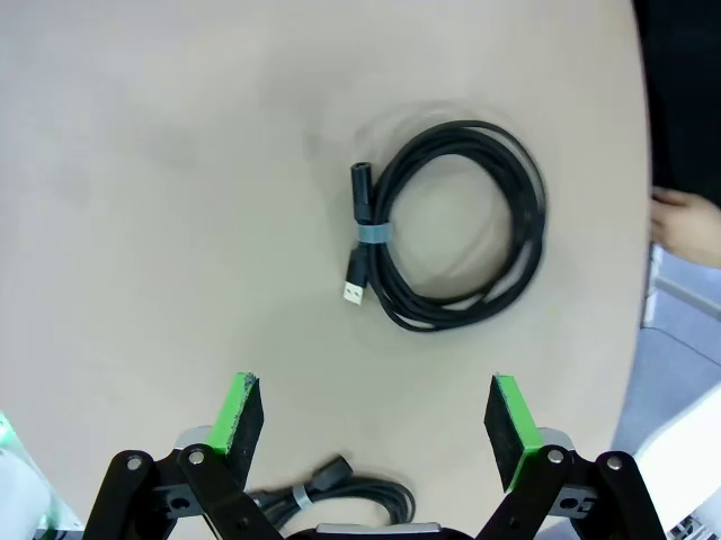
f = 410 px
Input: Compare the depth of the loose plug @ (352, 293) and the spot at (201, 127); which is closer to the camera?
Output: spot at (201, 127)
